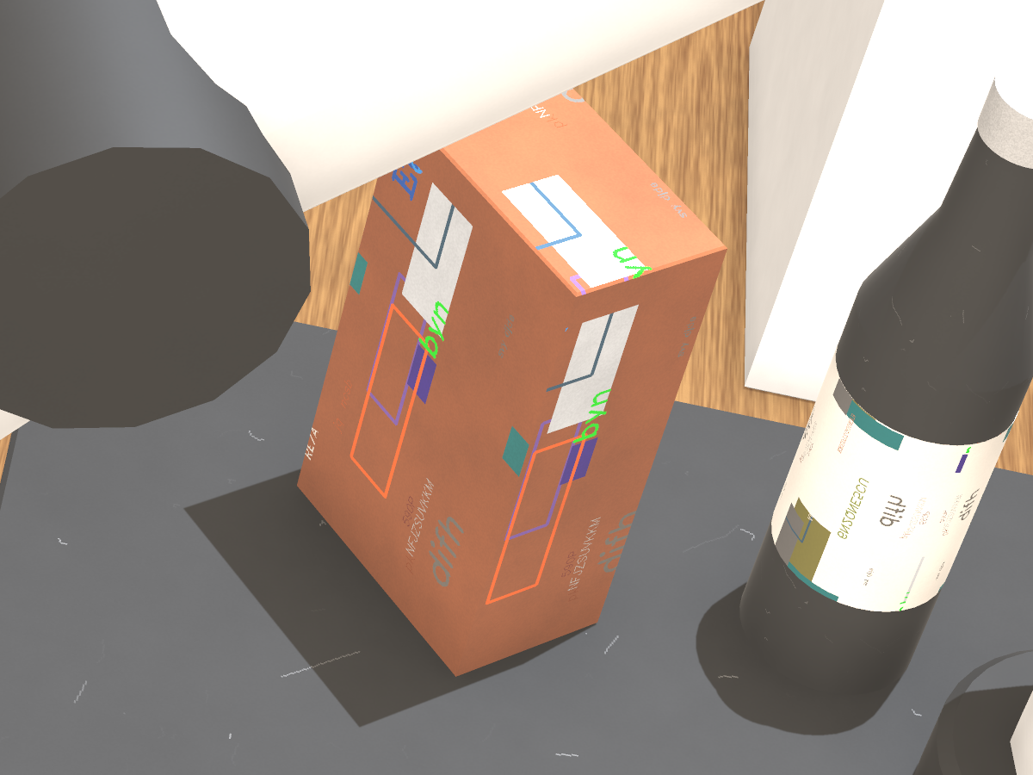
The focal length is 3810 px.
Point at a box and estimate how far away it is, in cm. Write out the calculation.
Position in the image: (507, 376)
Endpoints: (410, 621), (589, 106)
Size in pixels = √((589 - 410)² + (621 - 106)²) = 545 px
True size ≈ 17.9 cm
Distance from the camera = focal length × true size / size in pixels = 3810 × 17.9 / 545 = 125.1 cm
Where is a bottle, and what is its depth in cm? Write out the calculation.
Position in the image: (906, 424)
Endpoints: (838, 342), (1018, 411)
Size in pixels = √((1018 - 838)² + (411 - 342)²) = 193 px
True size ≈ 5.9 cm
Distance from the camera = focal length × true size / size in pixels = 3810 × 5.9 / 193 = 116.5 cm
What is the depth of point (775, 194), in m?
2.781
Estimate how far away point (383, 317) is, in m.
1.191
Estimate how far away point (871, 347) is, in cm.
116.5
